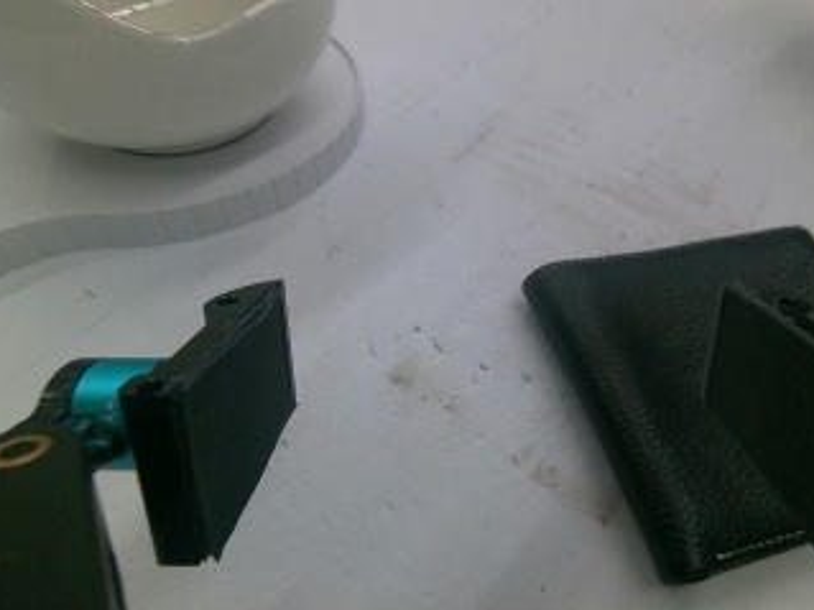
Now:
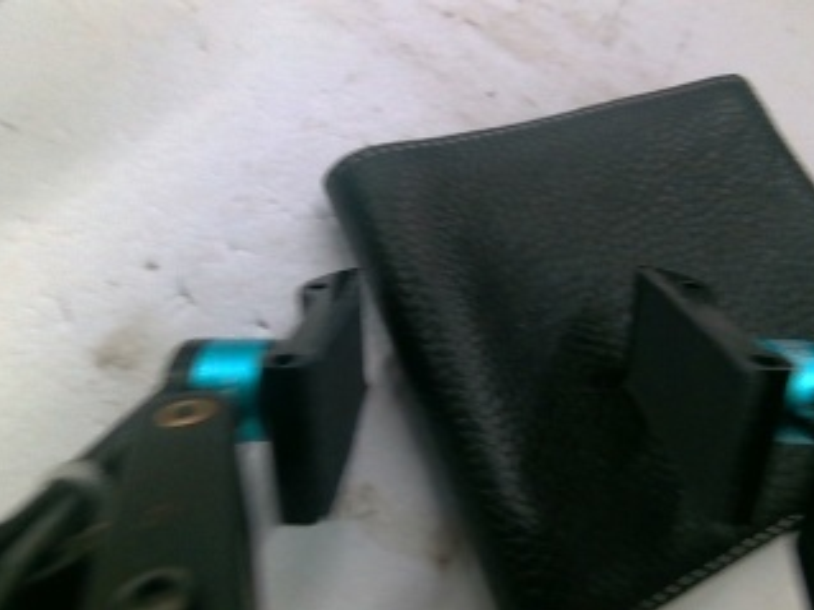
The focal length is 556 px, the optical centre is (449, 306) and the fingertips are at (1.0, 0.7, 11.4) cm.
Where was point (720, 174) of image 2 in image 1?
[791, 288]
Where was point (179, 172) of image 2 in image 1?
[430, 277]
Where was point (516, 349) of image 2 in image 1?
[653, 380]
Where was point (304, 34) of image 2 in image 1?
[499, 198]
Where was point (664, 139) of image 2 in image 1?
[749, 264]
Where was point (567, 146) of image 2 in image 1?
[681, 265]
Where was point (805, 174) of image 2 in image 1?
out of view
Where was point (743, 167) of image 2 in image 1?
[808, 285]
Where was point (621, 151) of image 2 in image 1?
[718, 270]
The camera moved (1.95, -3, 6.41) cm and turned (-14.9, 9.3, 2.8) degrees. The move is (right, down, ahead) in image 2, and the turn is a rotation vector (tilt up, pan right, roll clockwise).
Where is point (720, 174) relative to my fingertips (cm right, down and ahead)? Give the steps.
Same point in image 1: (791, 288)
Lens distortion: small
With the camera's turn undone = (791, 288) rotated by (14.9, -9.3, -2.8) degrees = (684, 132)
Shift in y = 132 − 174 = -42 px
Pixels from centre = 132 − 306 = -174 px
Depth = (focal length × move down − pixels from centre × move ahead) / shift = (556 × (-3) − (-174) × 6.41) / (-42) = (-1668 − (-1115.34)) / (-42) = -552.66 / (-42) = 13.2 cm
Right of the camera = (x − centre x) × depth / focal length = (720 − 449) × 13.2 / 556 = 6.4 cm
Down from the camera = (y − centre y) × depth / focal length = (174 − 306) × 13.2 / 556 = -3.1 cm
From the fingertips = (right, down, depth) − fingertips = (6.4, -3.1, 13.2) − (1.0, 0.7, 11.4) = (5.4, -3.8, 1.8) cm
If I closed now, would that point be between the fingertips? no
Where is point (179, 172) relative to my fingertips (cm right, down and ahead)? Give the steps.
Same point in image 1: (430, 277)
Lens distortion: small
With the camera's turn undone = (430, 277) rotated by (14.9, -9.3, -2.8) degrees = (329, 128)
Shift in x = 329 − 179 = 150 px
Pixels from centre = 329 − 449 = -120 px
Depth = (focal length × move right − pixels from centre × move ahead) / shift = (556 × 1.95 − (-120) × 6.41) / 150 = (1084.2 − (-769.2)) / 150 = 1853.4 / 150 = 12.4 cm
Right of the camera = (x − centre x) × depth / focal length = (179 − 449) × 12.4 / 556 = -6.0 cm
Down from the camera = (y − centre y) × depth / focal length = (172 − 306) × 12.4 / 556 = -3.0 cm
From the fingertips = (right, down, depth) − fingertips = (-6.0, -3.0, 12.4) − (1.0, 0.7, 11.4) = (-7.0, -3.7, 1.0) cm
If I closed now, would that point be between the fingertips? no
